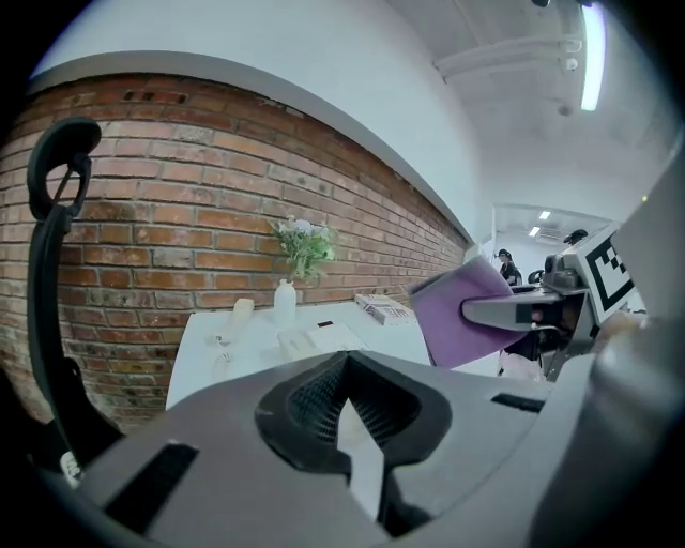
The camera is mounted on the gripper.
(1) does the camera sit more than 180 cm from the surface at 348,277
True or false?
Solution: false
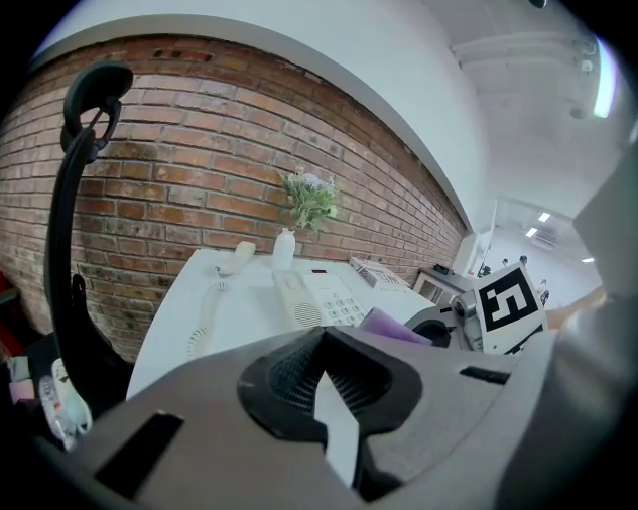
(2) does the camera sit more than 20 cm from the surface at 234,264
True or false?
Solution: true
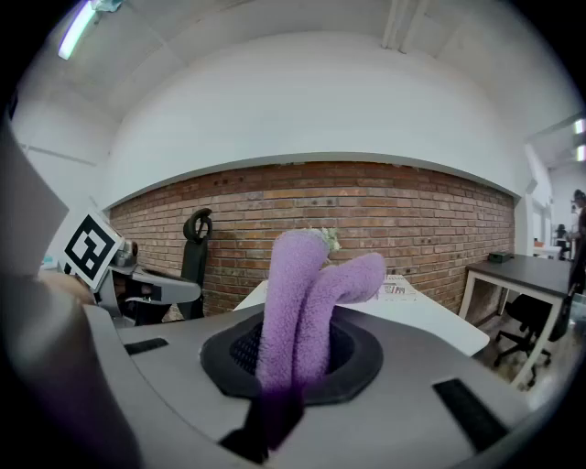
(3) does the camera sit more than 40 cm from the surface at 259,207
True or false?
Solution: true
